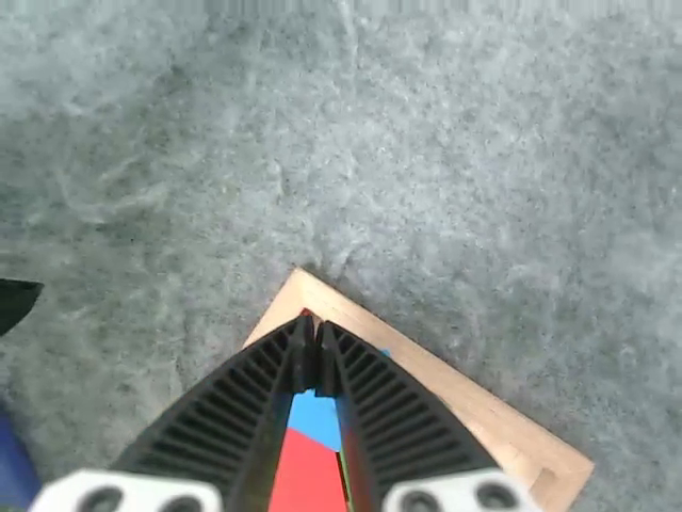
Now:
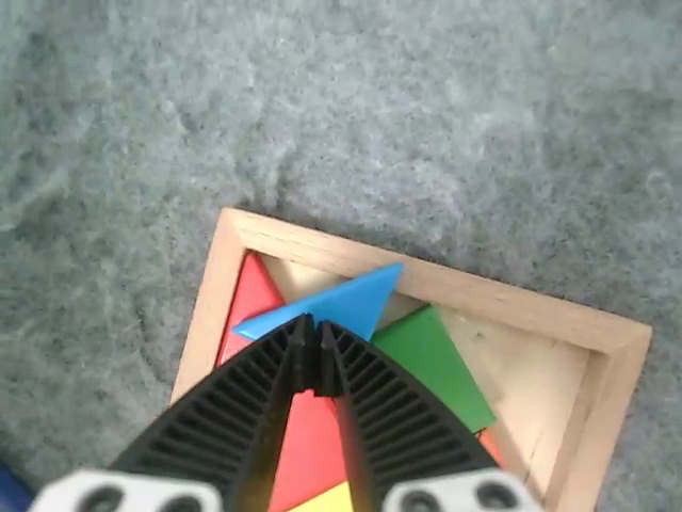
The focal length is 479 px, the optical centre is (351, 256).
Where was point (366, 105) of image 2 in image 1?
[433, 223]
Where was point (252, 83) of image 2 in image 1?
[349, 174]
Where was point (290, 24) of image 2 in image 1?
[393, 138]
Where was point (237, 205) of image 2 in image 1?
[304, 266]
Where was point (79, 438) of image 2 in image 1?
[92, 421]
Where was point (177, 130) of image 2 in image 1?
[275, 190]
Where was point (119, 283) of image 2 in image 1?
[178, 297]
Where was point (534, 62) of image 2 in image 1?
[567, 236]
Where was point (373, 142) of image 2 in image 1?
[429, 253]
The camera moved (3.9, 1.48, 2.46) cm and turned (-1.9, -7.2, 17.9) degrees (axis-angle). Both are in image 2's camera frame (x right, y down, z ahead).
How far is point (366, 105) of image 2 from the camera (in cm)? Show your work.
In image 1: (433, 223)
Lens distortion: small
With the camera's turn undone = (433, 223) rotated by (1.9, 7.2, -17.9) degrees = (479, 172)
Parallax in x = 479 − 366 = 113 px
Pixels from centre = 479 − 351 = 128 px
Depth = (focal length × move right − pixels from centre × move ahead) / parallax = (479 × 3.9 − 128 × 2.46) / 113 = (1868.1 − 314.88) / 113 = 1553.22 / 113 = 13.7 cm
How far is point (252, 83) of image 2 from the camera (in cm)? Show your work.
In image 1: (349, 174)
Lens distortion: small
With the camera's turn undone = (349, 174) rotated by (1.9, 7.2, -17.9) degrees = (381, 153)
Parallax in x = 381 − 252 = 129 px
Pixels from centre = 381 − 351 = 30 px
Depth = (focal length × move right − pixels from centre × move ahead) / parallax = (479 × 3.9 − 30 × 2.46) / 129 = (1868.1 − 73.8) / 129 = 1794.3 / 129 = 13.9 cm
